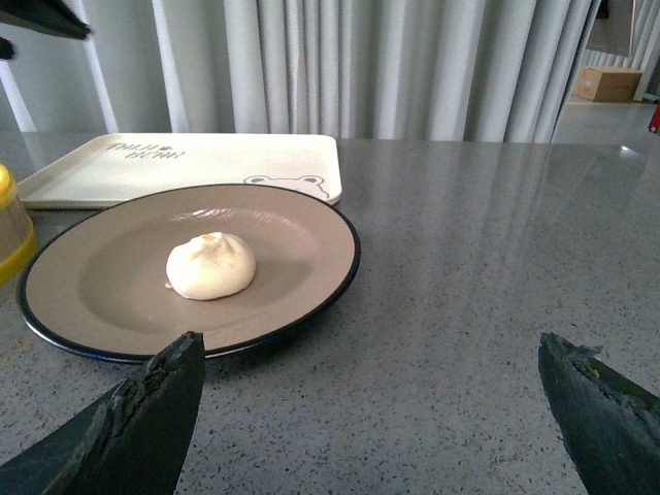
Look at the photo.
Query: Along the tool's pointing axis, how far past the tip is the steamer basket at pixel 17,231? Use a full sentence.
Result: The remaining forward travel before the fingers are even with the steamer basket is 23.7 centimeters.
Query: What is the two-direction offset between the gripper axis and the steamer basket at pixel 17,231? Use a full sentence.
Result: The sideways and vertical offset from the gripper's axis to the steamer basket at pixel 17,231 is 28.0 centimeters left and 9.1 centimeters down.
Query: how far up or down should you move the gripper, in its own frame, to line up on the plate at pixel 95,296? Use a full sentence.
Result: For the arm to point straight at the plate at pixel 95,296, its up/down shift in the tool frame is 9.0 centimeters down.
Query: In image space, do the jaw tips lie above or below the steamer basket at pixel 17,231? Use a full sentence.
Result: In the image, the jaw tips are below the steamer basket at pixel 17,231.
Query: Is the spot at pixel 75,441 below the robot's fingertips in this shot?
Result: Yes.
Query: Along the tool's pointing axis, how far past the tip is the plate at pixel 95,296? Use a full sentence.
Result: The remaining forward travel before the fingers are even with the plate at pixel 95,296 is 14.2 centimeters.
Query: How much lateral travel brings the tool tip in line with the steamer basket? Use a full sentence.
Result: The side offset from the fingertips to the steamer basket works out to 28.0 centimeters left.
